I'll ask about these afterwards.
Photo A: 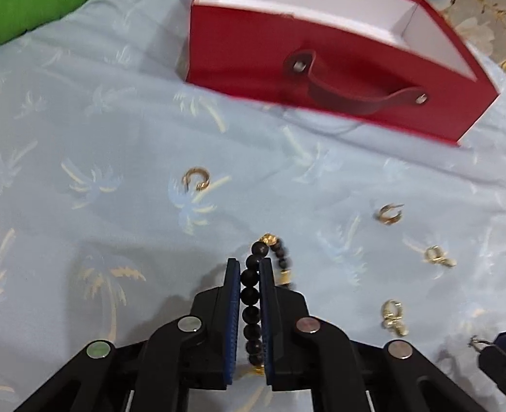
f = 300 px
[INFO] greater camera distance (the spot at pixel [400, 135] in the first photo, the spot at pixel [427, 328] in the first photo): the spot at pixel [400, 135] in the first photo
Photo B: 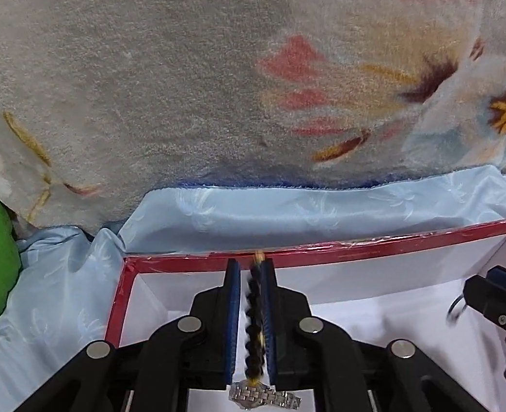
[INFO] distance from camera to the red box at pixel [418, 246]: 19.0 cm
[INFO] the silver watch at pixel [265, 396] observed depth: 19.8 cm
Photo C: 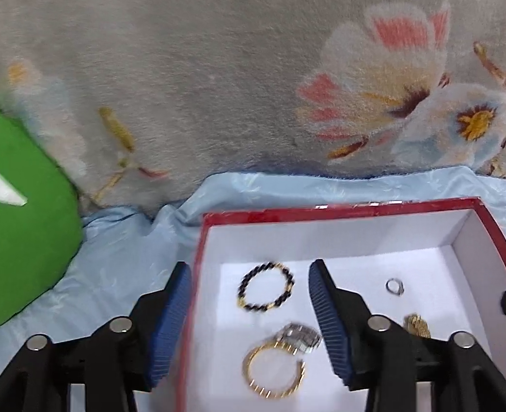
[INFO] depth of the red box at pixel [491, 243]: 25.9 cm
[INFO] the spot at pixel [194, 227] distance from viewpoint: 39.9 cm
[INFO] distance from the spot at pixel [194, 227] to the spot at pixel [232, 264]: 8.2 cm
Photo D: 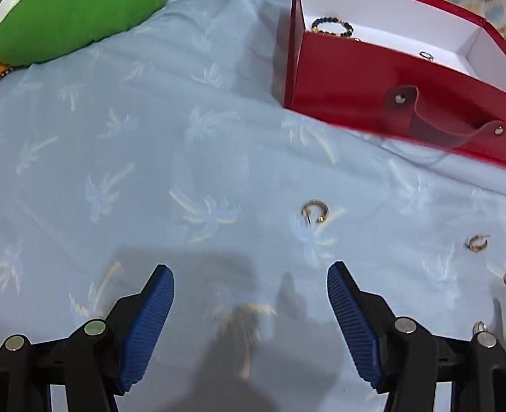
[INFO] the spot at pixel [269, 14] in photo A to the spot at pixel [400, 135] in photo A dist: 18.5 cm
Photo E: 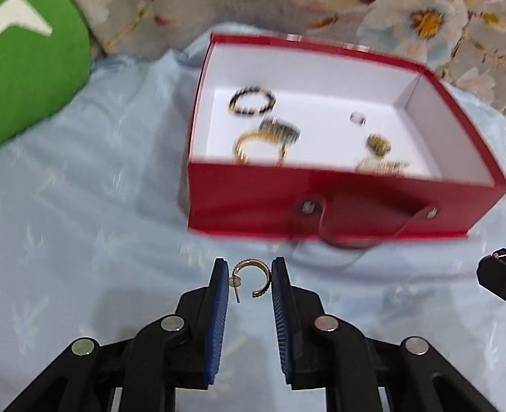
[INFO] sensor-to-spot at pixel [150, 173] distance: 30.3 cm
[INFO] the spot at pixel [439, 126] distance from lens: 35.1 cm
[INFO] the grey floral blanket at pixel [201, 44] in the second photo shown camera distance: 17.6 cm
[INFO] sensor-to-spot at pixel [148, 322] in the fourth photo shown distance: 8.7 cm
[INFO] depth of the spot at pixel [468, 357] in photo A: 16.1 cm
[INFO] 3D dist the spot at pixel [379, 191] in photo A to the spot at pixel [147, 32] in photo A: 31.2 cm
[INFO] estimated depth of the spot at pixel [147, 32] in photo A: 30.2 cm
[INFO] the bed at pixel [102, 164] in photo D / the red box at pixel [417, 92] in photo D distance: 26.4 cm
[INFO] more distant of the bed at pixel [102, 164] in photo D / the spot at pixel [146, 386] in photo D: the bed at pixel [102, 164] in photo D
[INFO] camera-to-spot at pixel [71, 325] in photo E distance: 18.9 cm
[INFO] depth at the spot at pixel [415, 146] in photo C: 36.8 cm
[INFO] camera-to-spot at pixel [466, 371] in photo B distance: 18.4 cm
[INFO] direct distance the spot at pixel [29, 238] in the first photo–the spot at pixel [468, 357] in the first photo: 32.3 cm
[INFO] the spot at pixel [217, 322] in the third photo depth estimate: 30.5 cm
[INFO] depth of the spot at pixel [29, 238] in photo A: 15.6 cm
